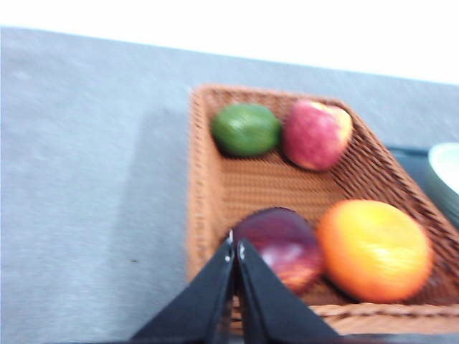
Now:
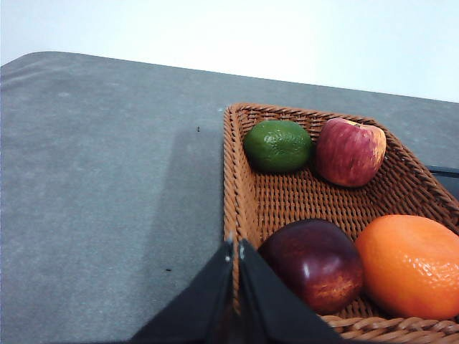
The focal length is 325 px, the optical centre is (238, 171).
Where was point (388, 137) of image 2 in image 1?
[353, 119]
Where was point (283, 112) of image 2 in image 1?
[252, 94]
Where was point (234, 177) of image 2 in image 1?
[199, 166]
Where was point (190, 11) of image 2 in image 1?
out of view
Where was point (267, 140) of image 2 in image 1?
[234, 125]
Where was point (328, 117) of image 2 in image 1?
[295, 100]
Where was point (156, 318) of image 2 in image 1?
on the gripper
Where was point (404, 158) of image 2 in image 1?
[367, 140]
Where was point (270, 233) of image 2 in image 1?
[237, 220]
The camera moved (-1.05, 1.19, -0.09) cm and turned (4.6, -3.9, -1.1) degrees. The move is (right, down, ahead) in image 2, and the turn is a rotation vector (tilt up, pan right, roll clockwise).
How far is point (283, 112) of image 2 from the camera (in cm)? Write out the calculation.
Same point in image 1: (252, 94)
Lens distortion: small
Without the rotation = (252, 94) rotated by (-4.6, 3.9, 1.1) degrees = (275, 121)
Shift in y = 121 − 112 = 9 px, too small to triangulate
Depth ≈ 40.0 cm
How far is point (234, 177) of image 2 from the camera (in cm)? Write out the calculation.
Same point in image 1: (199, 166)
Lens distortion: small
Without the rotation = (199, 166) rotated by (-4.6, 3.9, 1.1) degrees = (221, 192)
Shift in y = 192 − 177 = 15 px
Pixels from centre = 192 − 171 = 21 px
Depth = (focal length × move down − pixels from centre × move ahead) ÷ shift = (325 × 1.19 − 21 × (-0.09)) ÷ 15 = (386.75 − (-1.89)) ÷ 15 = 388.64 ÷ 15 = 25.9 cm
